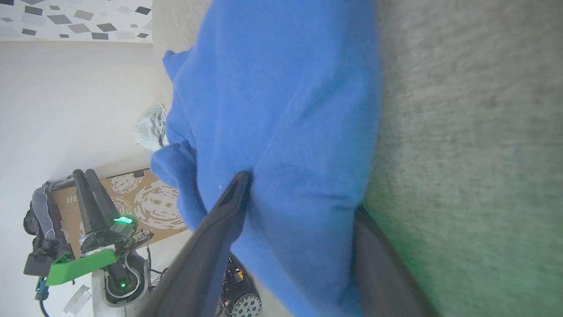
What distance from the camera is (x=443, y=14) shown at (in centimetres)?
5.3

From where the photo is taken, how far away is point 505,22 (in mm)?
44

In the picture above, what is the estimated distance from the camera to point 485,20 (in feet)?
0.15

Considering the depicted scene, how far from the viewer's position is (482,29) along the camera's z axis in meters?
0.05
